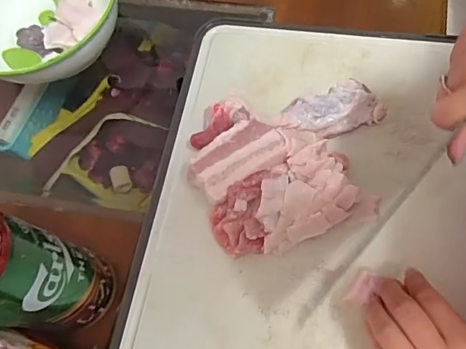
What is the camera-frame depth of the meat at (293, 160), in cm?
37.2
